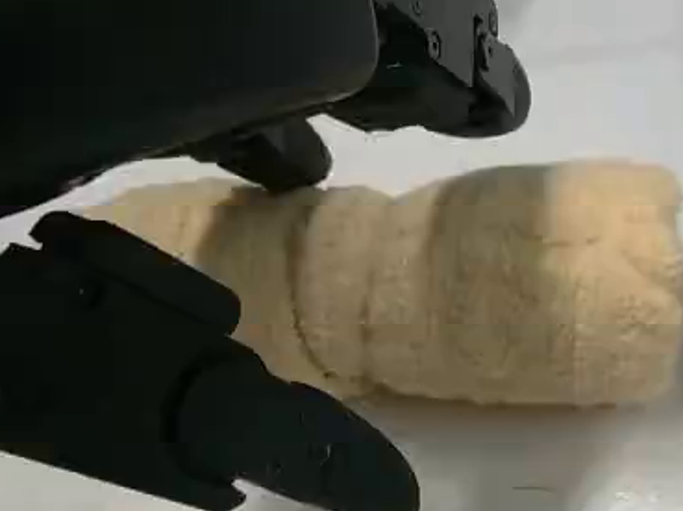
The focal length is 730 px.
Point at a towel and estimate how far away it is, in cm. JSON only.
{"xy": [472, 286], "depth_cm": 17.0}
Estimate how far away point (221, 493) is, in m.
0.097
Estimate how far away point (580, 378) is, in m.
0.168
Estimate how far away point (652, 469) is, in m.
0.177
